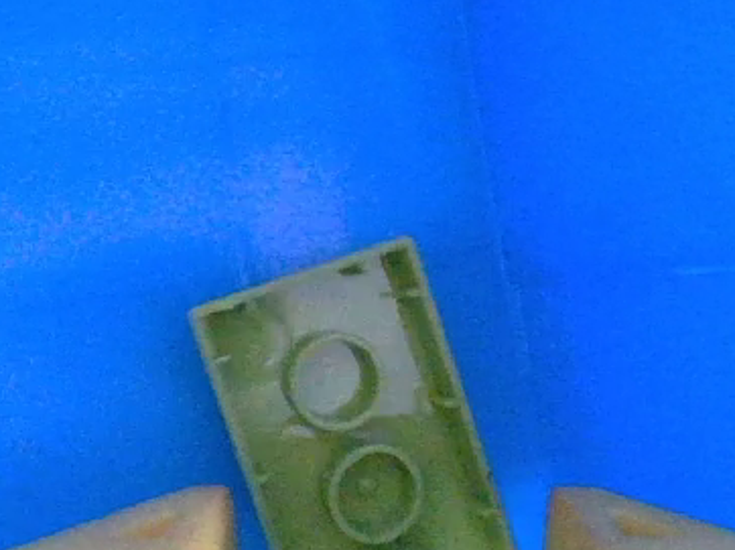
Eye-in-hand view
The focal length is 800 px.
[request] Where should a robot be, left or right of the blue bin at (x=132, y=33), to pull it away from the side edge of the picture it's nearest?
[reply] Right.
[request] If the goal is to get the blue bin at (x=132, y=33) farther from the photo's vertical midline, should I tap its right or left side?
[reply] Right.
